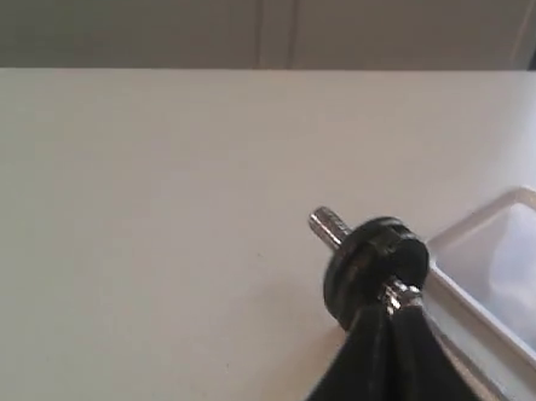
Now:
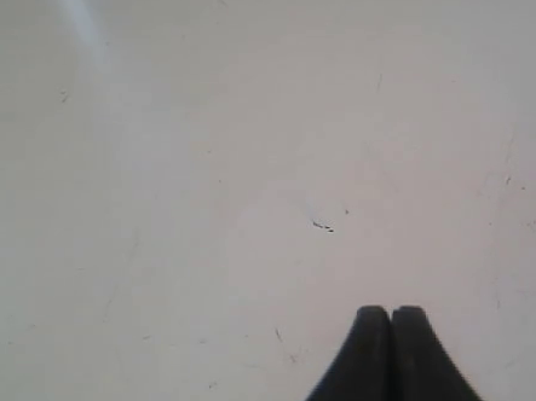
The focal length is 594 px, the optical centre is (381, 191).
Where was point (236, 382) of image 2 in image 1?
out of view
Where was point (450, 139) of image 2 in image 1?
[144, 344]
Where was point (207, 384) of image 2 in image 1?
out of view
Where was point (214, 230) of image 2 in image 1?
out of view
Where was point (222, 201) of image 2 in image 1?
out of view
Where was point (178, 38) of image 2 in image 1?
out of view
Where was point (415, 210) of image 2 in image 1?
out of view
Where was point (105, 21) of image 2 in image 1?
out of view
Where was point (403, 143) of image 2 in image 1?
[100, 351]
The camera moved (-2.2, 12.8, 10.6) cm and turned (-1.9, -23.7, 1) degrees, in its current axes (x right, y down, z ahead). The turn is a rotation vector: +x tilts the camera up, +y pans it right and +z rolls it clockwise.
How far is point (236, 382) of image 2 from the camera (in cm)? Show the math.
Match in image 1: out of view, so can't triangulate
Depth ≈ 24.4 cm
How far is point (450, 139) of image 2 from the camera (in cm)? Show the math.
Match in image 1: (144, 344)
Lens distortion: small
Without the rotation = (144, 344) rotated by (1.9, 23.7, -1) degrees = (404, 315)
Parallax in y = 315 - 139 = 176 px
Pixels from centre = 315 - 191 = 124 px
Depth = (focal length × move down - pixels from centre × move ahead) / parallax = (594 × 12.8 - 124 × 10.6) / 176 = (7603.2 - 1314.4) / 176 = 6288.8 / 176 = 35.7 cm
